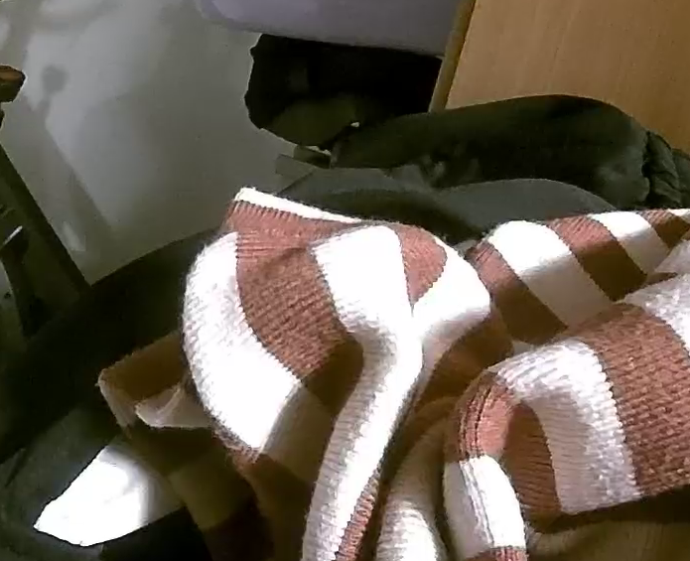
Of the two, the spot at pixel 18,39 and the spot at pixel 341,97, the one nearest the camera is the spot at pixel 341,97.
The estimated depth of the spot at pixel 104,166 from the camera is 126 centimetres.
The depth of the spot at pixel 183,74 is 116 centimetres.
Of the spot at pixel 11,192 and the spot at pixel 182,22, the more remote from the camera is the spot at pixel 182,22.
The scene depth at the spot at pixel 69,31 is 120 centimetres.
